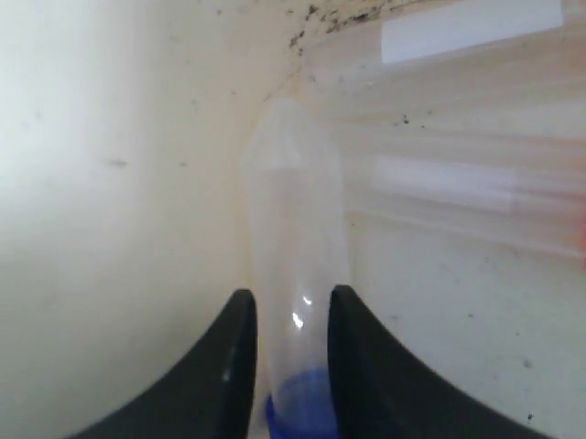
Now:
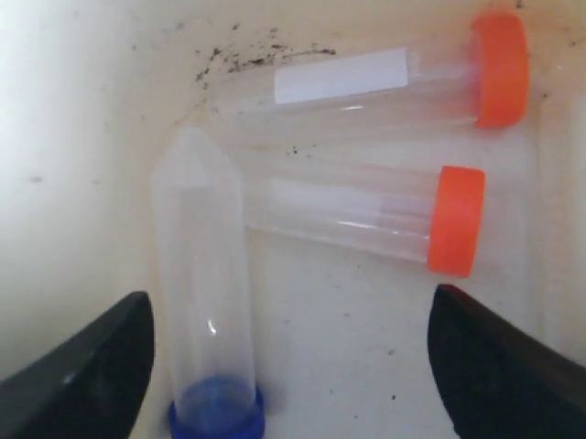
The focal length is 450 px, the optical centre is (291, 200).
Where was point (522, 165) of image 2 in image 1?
out of view
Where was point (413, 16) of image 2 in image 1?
out of view
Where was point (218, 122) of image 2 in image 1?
[314, 92]
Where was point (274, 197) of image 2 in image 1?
[382, 174]
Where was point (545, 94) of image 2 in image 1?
out of view
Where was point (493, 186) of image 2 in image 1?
out of view
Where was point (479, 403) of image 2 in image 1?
on the gripper
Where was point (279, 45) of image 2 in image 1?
out of view
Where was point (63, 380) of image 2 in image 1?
on the gripper
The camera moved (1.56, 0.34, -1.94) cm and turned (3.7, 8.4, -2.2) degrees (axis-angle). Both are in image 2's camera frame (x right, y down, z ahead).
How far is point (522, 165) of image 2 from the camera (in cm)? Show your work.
Same point in image 1: out of view, so can't triangulate
Estimated depth ≈ 15.8 cm
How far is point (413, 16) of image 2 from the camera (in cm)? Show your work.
Same point in image 1: out of view, so can't triangulate
Estimated depth ≈ 14.5 cm
